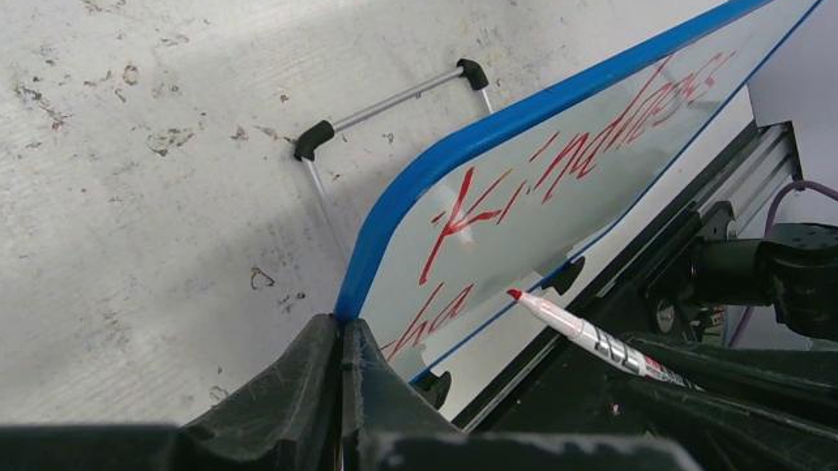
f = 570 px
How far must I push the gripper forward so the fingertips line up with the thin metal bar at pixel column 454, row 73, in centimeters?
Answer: 24.2 cm.
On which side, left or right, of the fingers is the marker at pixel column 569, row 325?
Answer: Right.
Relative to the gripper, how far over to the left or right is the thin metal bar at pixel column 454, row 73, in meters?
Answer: 0.062 m to the right.
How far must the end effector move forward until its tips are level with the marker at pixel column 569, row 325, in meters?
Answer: 0.044 m.
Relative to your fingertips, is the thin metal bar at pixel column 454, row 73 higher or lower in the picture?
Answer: Higher.
